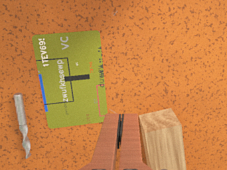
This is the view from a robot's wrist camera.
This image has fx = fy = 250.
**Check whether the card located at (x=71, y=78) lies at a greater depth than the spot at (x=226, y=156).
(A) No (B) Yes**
(A)

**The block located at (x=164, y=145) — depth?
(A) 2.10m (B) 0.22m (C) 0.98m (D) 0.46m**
(B)

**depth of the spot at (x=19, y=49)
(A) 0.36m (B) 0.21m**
(B)

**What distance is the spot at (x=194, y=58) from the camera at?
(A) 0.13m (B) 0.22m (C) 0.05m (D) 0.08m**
(B)

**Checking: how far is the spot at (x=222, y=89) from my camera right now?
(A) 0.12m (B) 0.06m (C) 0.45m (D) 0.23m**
(D)

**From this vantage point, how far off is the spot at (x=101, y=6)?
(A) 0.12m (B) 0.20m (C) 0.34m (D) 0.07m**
(B)

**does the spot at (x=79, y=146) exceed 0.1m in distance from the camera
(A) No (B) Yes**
(B)

